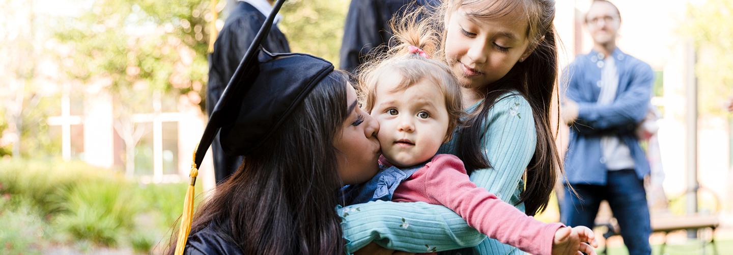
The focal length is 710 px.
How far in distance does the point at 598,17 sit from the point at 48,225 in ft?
23.7

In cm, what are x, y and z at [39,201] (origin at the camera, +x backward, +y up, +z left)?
(-1012, -106, 466)

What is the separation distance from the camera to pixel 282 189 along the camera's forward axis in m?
1.63

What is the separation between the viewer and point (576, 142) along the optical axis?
4.57 meters

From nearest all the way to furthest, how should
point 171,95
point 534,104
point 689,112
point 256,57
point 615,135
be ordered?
point 256,57 → point 534,104 → point 615,135 → point 689,112 → point 171,95

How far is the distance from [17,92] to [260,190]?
18360mm

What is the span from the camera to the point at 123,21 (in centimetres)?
1462

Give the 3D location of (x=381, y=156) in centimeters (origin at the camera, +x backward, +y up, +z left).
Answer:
(-187, -8, -4)

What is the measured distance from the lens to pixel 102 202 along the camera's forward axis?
365 inches

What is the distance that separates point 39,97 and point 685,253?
16.4 meters

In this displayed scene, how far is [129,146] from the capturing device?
20.8 meters

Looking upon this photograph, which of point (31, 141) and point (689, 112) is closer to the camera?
point (689, 112)

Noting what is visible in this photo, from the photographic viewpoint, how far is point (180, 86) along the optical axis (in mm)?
14797

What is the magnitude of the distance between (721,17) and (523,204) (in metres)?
12.9

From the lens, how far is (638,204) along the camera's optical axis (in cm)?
434

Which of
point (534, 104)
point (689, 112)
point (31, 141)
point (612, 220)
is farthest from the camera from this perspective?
point (31, 141)

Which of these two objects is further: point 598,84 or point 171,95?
point 171,95

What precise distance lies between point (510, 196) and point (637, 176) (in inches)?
114

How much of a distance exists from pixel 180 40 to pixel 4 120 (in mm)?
6968

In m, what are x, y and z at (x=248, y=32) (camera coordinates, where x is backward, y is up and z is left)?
(-3.65, 0.49, 0.61)

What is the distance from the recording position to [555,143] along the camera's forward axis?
2043 mm

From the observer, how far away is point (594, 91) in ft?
15.0

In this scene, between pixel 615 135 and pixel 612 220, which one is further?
pixel 612 220
